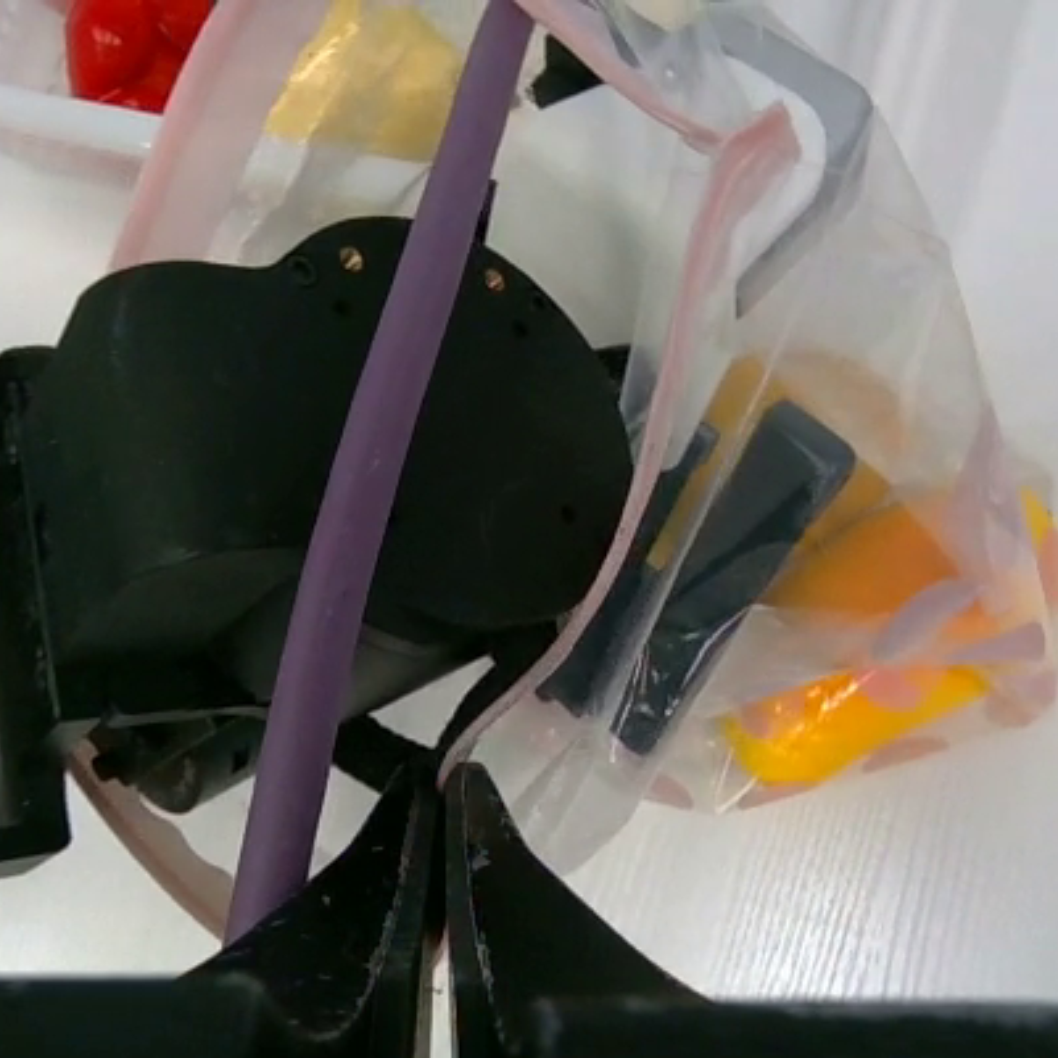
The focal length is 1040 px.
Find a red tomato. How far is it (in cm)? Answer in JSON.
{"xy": [112, 67], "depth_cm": 35.7}
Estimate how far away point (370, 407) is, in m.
0.118
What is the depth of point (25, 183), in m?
0.431
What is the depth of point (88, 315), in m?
0.132
